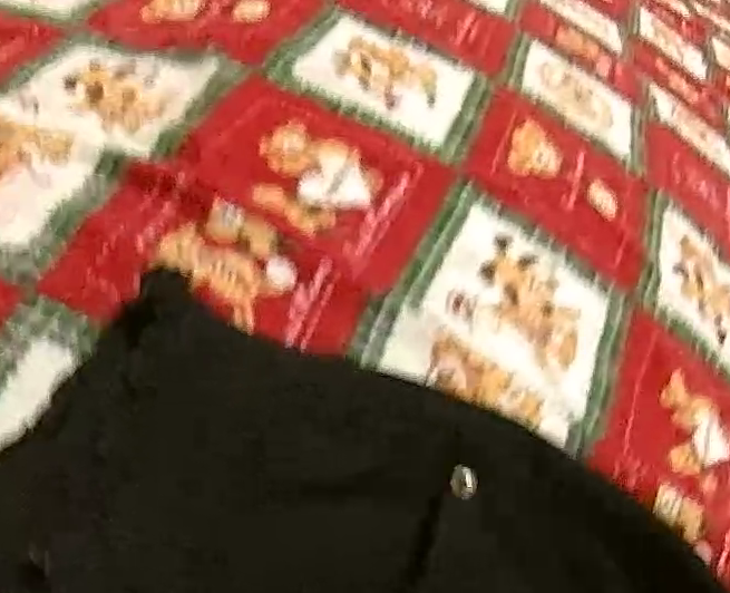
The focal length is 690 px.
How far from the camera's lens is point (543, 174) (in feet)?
0.99

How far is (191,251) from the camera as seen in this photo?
0.21m

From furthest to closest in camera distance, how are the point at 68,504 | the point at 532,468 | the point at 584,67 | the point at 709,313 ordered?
1. the point at 584,67
2. the point at 709,313
3. the point at 532,468
4. the point at 68,504

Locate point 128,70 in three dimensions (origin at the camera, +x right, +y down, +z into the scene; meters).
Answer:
(-0.091, -0.096, 0.257)

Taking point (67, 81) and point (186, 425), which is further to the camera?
point (67, 81)

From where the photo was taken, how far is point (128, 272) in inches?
7.64

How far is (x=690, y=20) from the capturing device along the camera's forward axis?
0.66 m

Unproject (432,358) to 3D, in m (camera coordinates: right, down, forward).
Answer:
(0.021, 0.019, 0.215)

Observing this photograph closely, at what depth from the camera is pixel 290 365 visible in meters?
0.19

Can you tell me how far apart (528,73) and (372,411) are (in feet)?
0.83

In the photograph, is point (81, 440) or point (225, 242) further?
point (225, 242)

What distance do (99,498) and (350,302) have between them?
3.93 inches

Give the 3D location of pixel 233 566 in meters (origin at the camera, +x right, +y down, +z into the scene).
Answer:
(-0.031, 0.064, 0.151)

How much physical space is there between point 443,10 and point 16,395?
0.32 meters

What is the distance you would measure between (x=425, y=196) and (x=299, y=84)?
7.4 centimetres

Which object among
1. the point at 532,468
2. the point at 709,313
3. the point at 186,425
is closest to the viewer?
the point at 186,425

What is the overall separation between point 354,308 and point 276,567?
0.09 metres

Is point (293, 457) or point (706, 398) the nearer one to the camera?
point (293, 457)

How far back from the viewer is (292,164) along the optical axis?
0.809 feet

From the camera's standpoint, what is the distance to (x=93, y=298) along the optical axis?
18.5cm

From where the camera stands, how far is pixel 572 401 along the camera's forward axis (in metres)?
0.23

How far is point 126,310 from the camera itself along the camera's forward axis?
0.18 metres

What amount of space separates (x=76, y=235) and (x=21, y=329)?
38 millimetres
